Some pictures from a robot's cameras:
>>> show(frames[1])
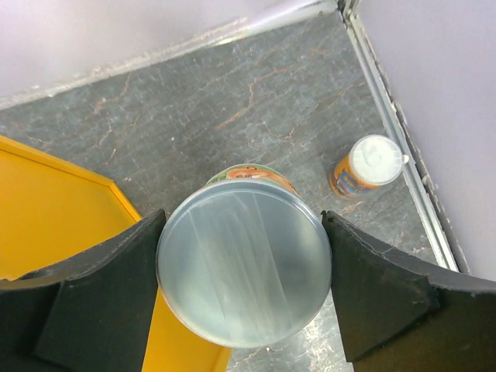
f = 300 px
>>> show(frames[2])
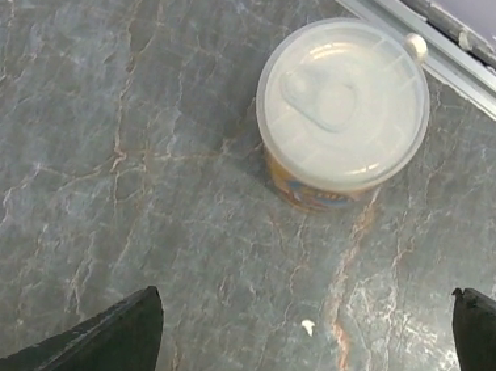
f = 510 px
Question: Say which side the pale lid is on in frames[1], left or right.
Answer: right

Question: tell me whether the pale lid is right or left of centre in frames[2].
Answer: right

